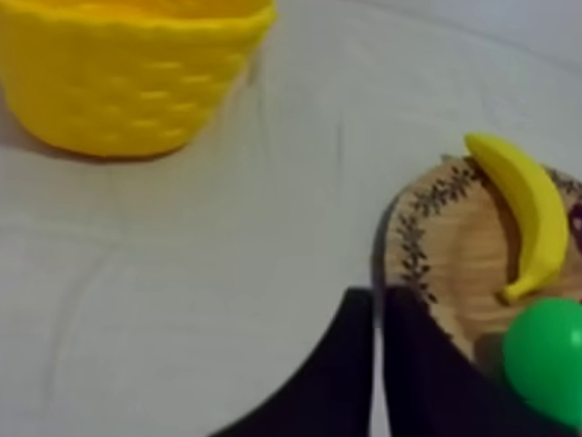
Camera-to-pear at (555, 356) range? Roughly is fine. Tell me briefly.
12 in or so.
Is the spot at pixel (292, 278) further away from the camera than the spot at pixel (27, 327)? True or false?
true
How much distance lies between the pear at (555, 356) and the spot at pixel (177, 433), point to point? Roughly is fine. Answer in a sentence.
I get 8 in.
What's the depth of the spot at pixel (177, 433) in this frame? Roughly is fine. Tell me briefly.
Approximately 11 in.
